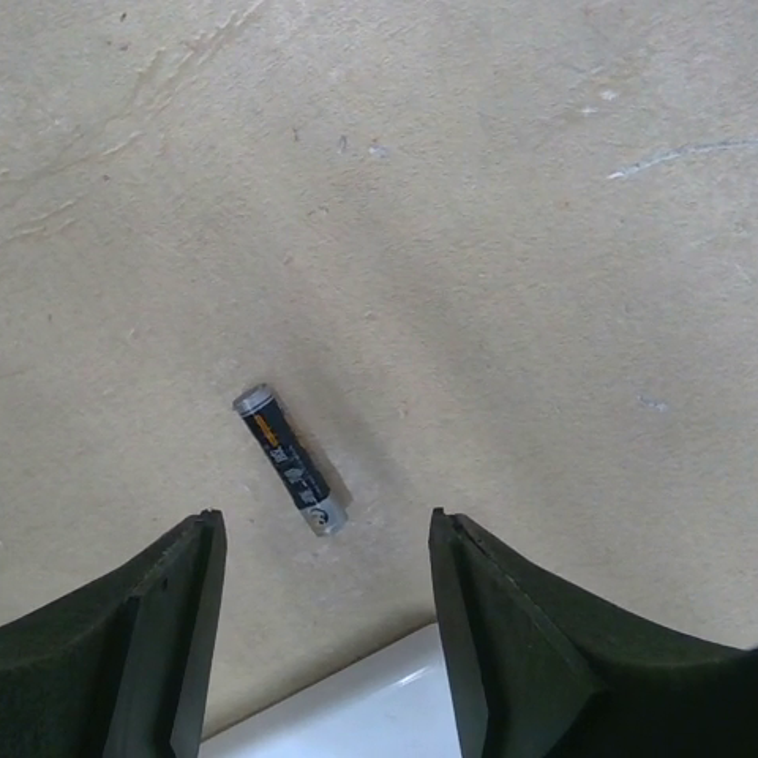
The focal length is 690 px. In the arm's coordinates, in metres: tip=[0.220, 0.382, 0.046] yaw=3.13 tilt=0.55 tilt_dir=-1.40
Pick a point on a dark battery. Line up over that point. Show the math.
Dark battery: at (256, 403)
Going straight down, the gripper lands at: (342, 454)
Error right in the picture ≈ -0.021 m
Error up in the picture ≈ 0.015 m
Picture right, in the arm's axes = (cos(yaw), sin(yaw)) = (cos(3.13), sin(3.13)) = (-1.000, 0.012)
Picture up, in the arm's axes = (-sin(yaw), cos(yaw)) = (-0.012, -1.000)
Move = error right * picture right + error up * picture up = -0.021 * (-1.000, 0.012) + 0.015 * (-0.012, -1.000) = (0.021, -0.015) m
Goal = tip + move = (0.220, 0.382) + (0.021, -0.015) = (0.241, 0.367) m
Distance to move = sqrt(0.021^2 + (-0.015)^2) = 0.026 m
Already lined up (within 0.02 m)? 0.026 >= 0.02, so no
